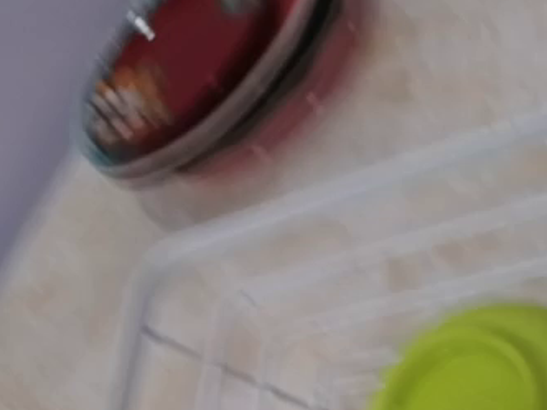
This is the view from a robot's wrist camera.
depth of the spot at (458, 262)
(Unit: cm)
It's roughly 37.9 centimeters from the lens.

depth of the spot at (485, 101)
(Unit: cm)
It's roughly 42.0 centimeters from the lens.

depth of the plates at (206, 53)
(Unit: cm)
It's roughly 53.2 centimeters from the lens.

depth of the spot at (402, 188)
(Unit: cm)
It's roughly 42.8 centimeters from the lens.

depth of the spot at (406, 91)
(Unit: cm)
It's roughly 46.5 centimeters from the lens.

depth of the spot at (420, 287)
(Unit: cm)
It's roughly 38.7 centimeters from the lens.

